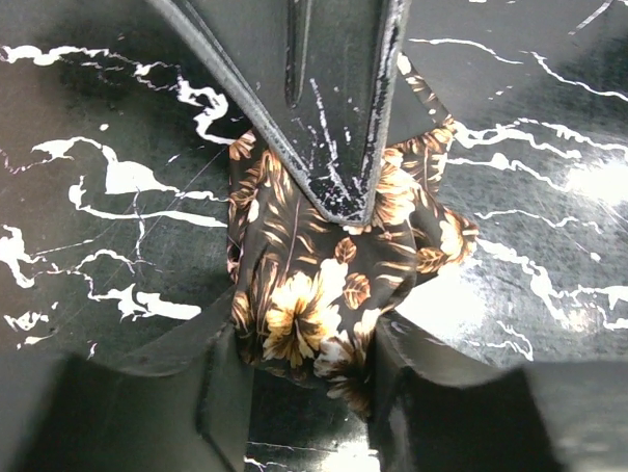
Q1. Range to the point at (580, 296) (metres)?
A1. Approx. 0.174 m

Q2. What's the depth to the point at (90, 155) (metres)?
A2. Approx. 0.156 m

Q3. Camera distance of the point at (605, 209) (metres)?
A3. Approx. 0.182 m

Q4. Find how much deeper the point at (2, 171) is than the point at (272, 238) in this image. Use metres.
A4. Approx. 0.048 m

Q5. From where this photo was taken, how far away is the point at (160, 308) (metres)?
A5. Approx. 0.150 m

